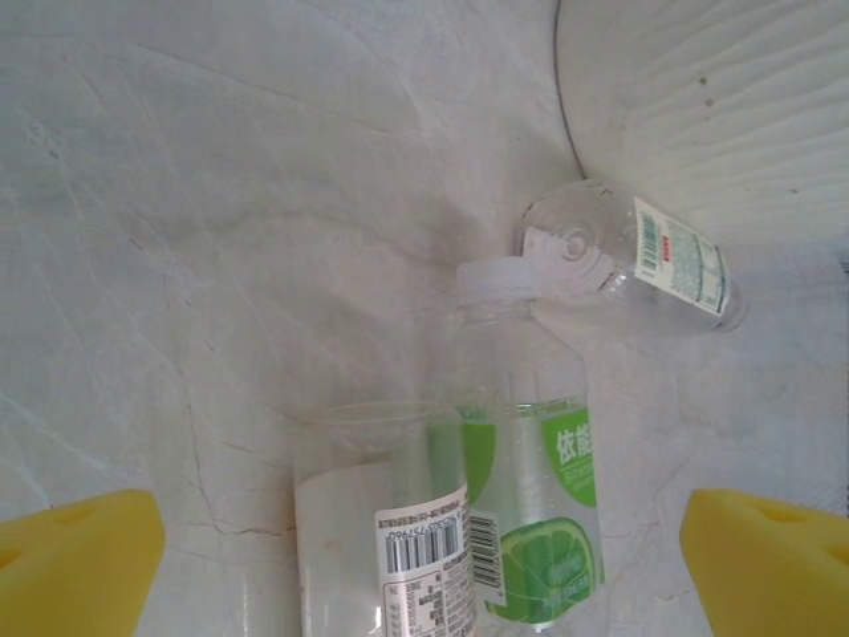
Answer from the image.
A vertical line sweeps across the photo from left to right. Which does it reach last, the white barcode label near column 398, row 538 or the green lime label near column 537, row 498?
the green lime label
Suppose the frame gets spun around a half turn. Would the green lime label near column 537, row 498 then be to the left or right of the white barcode label near column 398, row 538?
left
